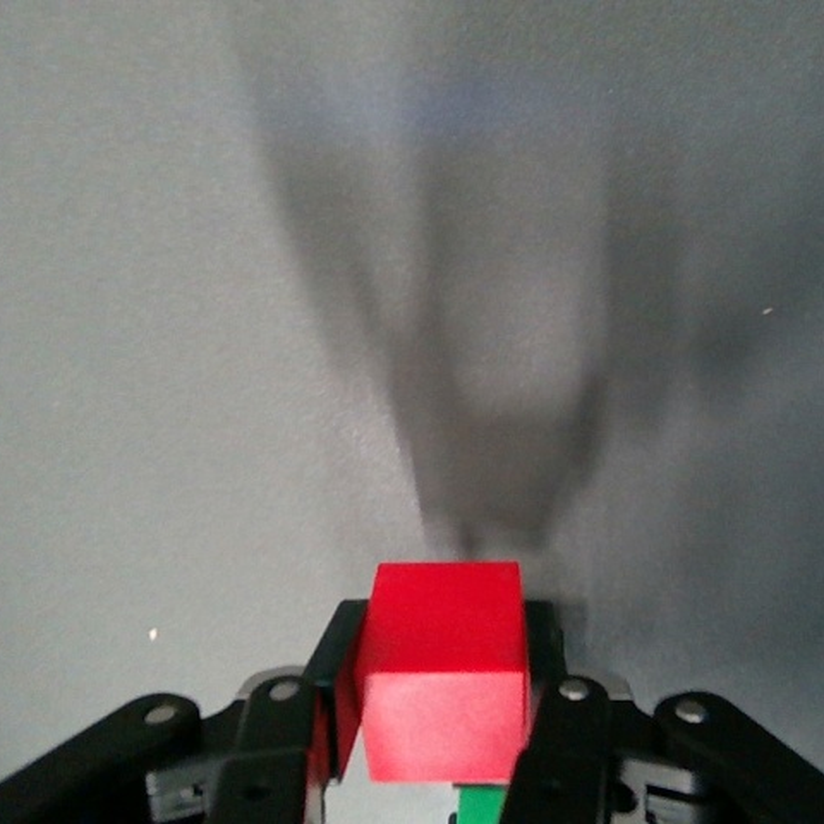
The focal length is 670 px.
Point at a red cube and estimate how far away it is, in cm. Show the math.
Position in the image: (442, 661)
Endpoints: (442, 563), (442, 781)
Span in the image = 781 - 563 = 218 px
Physical span ≈ 4.4 cm
Distance from the camera = focal length * physical span / span in the image = 670 * 4.4 / 218 = 13.5 cm
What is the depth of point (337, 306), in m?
0.159
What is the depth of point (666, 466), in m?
0.176
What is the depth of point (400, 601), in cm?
13.8
